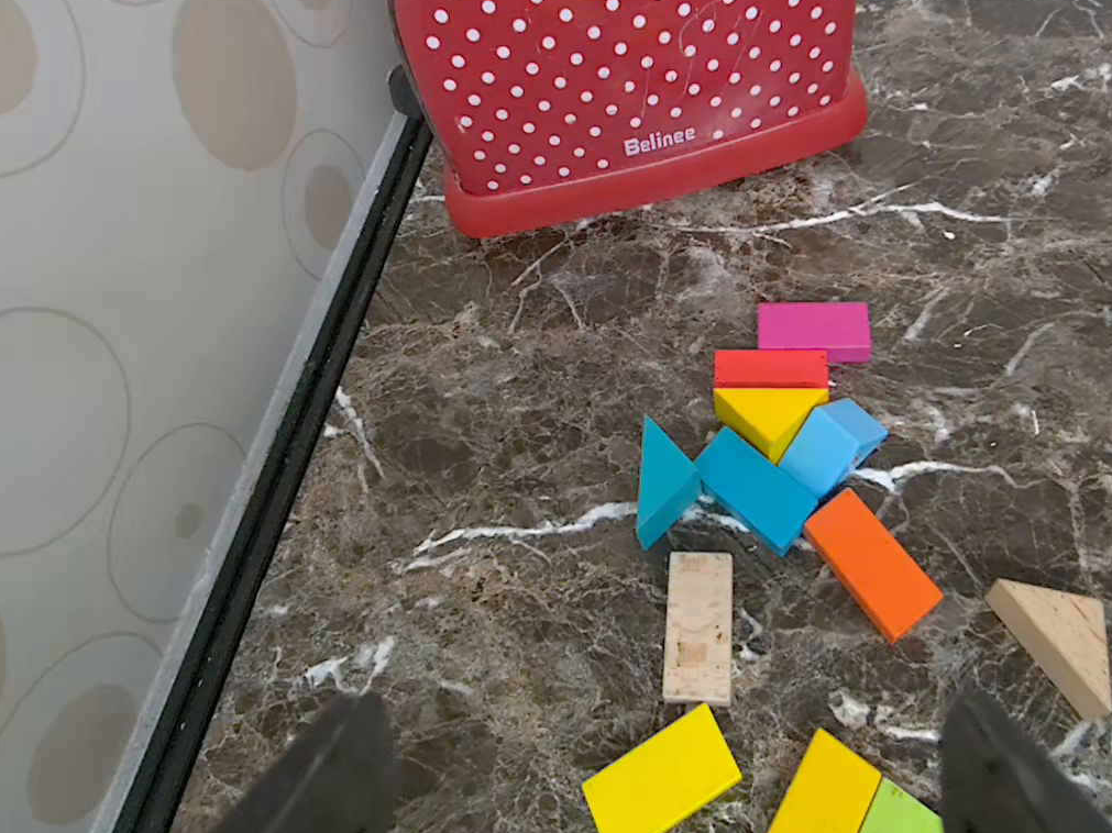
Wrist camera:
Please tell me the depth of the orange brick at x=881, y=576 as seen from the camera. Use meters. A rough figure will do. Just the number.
0.33
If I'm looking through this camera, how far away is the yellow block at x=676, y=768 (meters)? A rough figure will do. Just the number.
0.30
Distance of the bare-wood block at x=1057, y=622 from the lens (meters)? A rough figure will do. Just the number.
0.30
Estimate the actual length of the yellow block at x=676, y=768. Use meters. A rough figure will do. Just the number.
0.06
